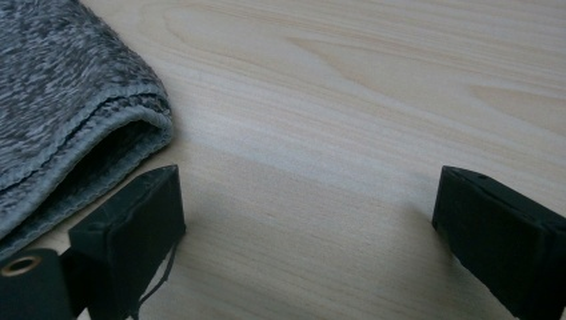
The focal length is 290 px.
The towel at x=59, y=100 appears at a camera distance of four inches.
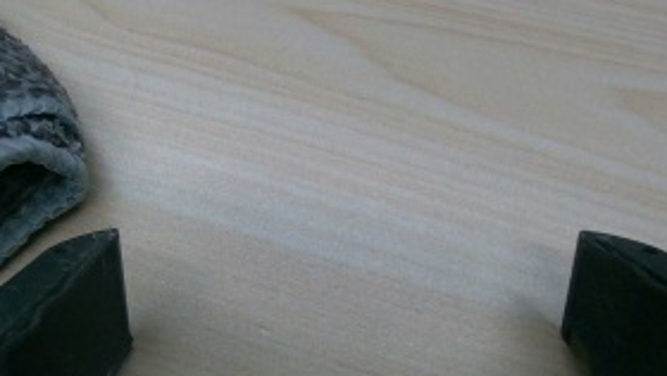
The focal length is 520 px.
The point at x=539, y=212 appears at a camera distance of five inches.
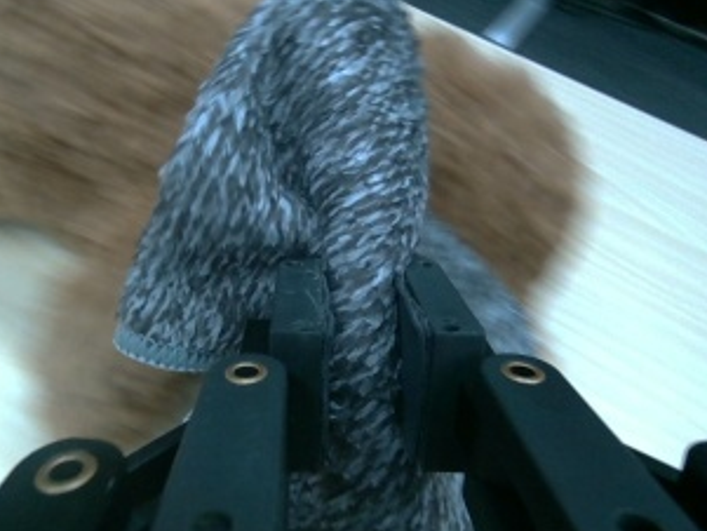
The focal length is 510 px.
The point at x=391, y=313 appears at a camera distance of four inches.
